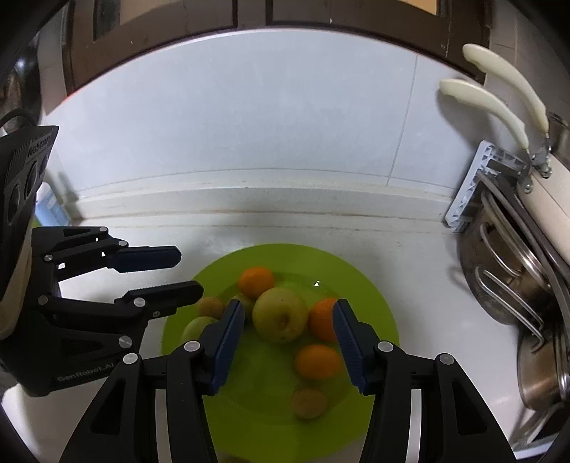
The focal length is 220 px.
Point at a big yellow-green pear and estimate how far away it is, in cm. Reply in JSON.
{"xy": [280, 315], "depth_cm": 16.1}
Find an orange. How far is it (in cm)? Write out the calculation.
Pixel: (256, 277)
Opposite edges: (240, 292), (270, 270)
Size in the image = √((270 - 240)² + (292 - 270)²) = 37 px
Actual size ≈ 3.6 cm
Depth = focal length · actual size / size in the image = 220 · 3.6 / 37 = 21.4 cm
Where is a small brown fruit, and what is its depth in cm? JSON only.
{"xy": [308, 402], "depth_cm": 13.4}
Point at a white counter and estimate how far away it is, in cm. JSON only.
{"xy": [409, 256], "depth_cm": 26.5}
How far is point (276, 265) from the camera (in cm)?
23.5
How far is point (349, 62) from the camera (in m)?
0.169
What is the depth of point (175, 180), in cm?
28.4
